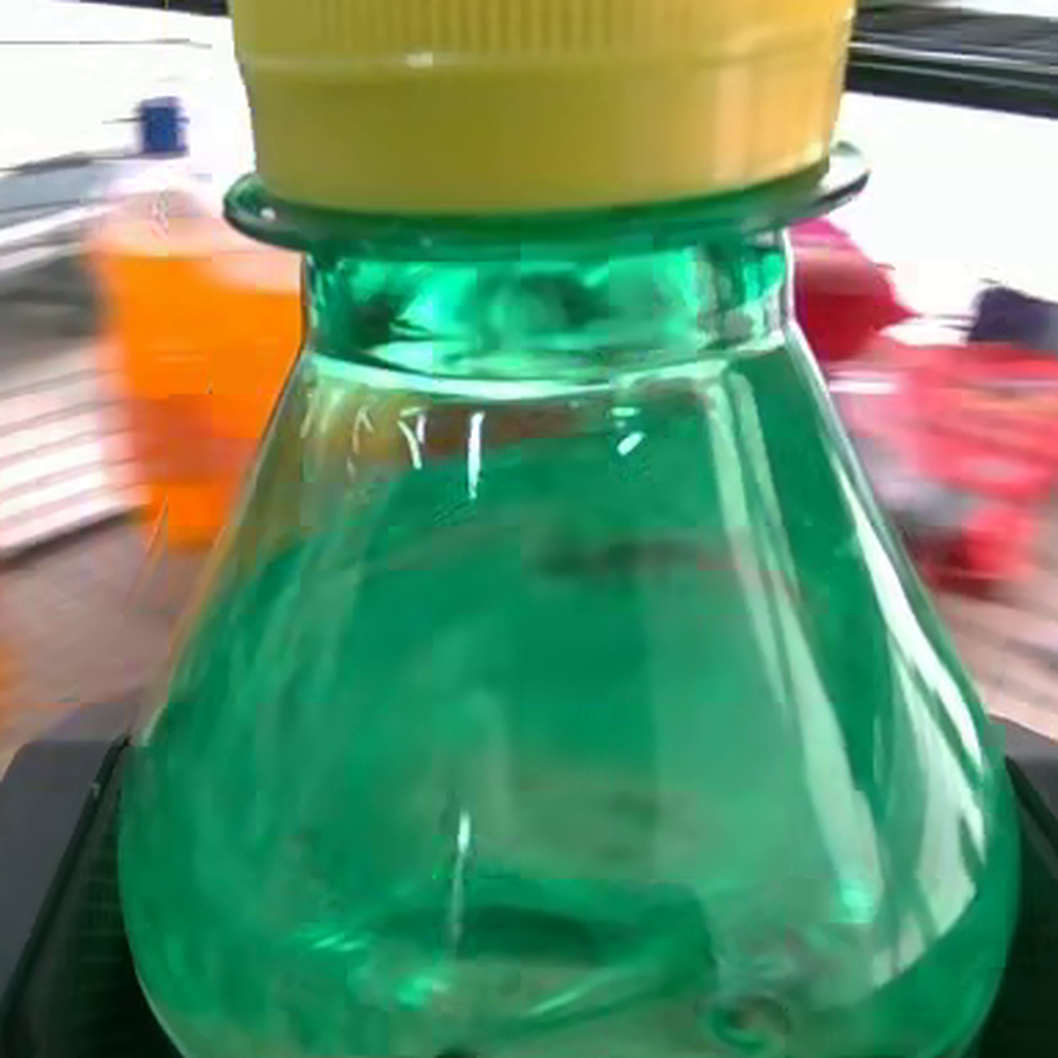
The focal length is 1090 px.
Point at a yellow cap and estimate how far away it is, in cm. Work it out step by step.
Pixel: (436, 108)
Endpoints: (252, 106), (836, 106)
Size in pixels = 836 - 252 = 584 px
Actual size: about 3.1 cm
Depth = focal length * actual size / size in pixels = 1090 * 3.1 / 584 = 5.8 cm
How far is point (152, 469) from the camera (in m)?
0.40
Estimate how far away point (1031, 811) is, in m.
0.07
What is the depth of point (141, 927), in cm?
6.6
